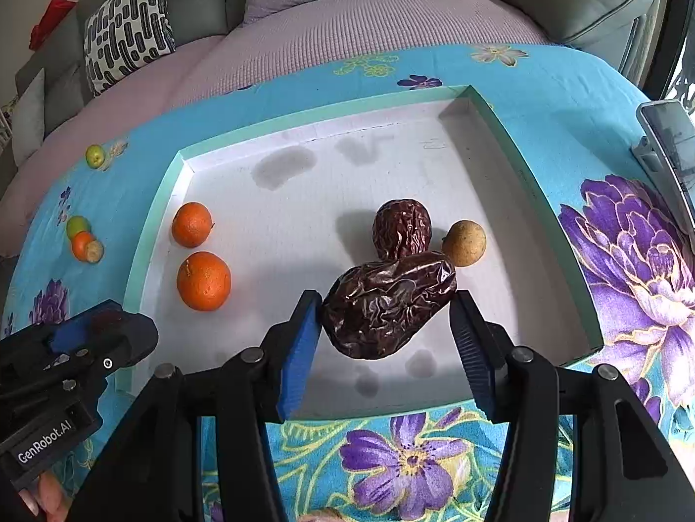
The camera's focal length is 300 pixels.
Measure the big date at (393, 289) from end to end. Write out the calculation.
Physical size ~ 5.4 cm
Edges: (335, 346), (433, 251)
Size in pixels = sqrt((433 - 335)**2 + (346 - 251)**2) = 136 px
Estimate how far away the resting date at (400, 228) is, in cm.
17.3
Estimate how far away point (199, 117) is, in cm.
33.9
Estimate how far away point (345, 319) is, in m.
0.11
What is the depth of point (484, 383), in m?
0.07
